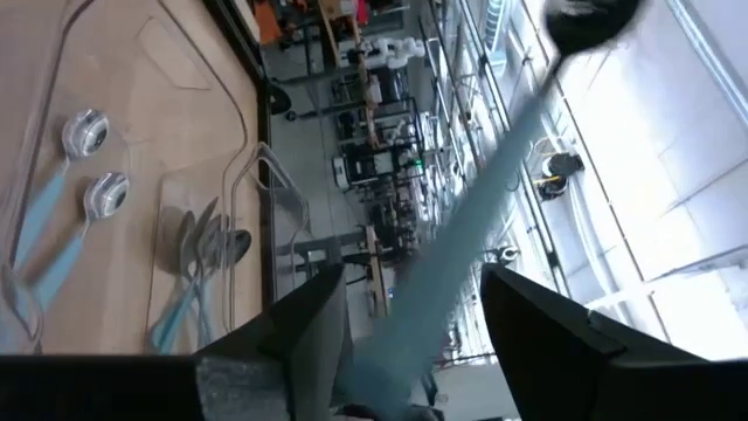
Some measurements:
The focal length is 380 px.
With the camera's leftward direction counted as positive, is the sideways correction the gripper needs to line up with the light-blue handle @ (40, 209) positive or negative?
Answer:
positive
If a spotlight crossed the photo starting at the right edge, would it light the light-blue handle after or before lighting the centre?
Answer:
after
